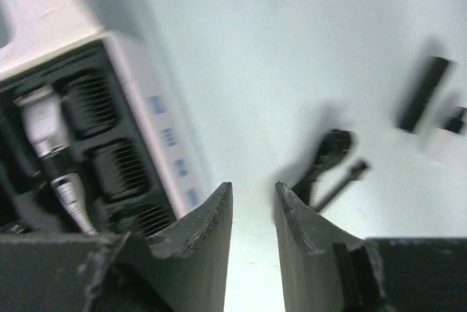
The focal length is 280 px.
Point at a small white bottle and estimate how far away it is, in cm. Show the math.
Position in the image: (443, 138)
Edges: (431, 159), (463, 107)
Size in pixels = sqrt((463 - 431)^2 + (159 - 107)^2) = 61 px
Real size: about 5.1 cm
Depth = focal length * real size / size in pixels = 280 * 5.1 / 61 = 23.4 cm
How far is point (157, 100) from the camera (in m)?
0.246
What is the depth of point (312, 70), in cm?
25.5
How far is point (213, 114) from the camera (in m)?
0.272
